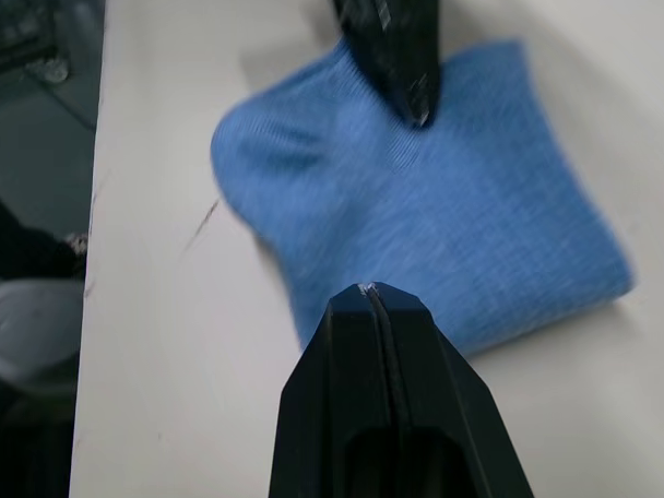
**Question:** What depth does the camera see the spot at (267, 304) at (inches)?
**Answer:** 5.1

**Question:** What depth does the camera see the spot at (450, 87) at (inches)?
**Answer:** 5.6

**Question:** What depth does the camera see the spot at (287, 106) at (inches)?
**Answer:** 5.7

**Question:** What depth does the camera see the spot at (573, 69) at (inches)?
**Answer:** 6.8

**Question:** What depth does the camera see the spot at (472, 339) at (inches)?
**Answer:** 4.7

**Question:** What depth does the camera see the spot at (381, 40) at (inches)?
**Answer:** 5.1

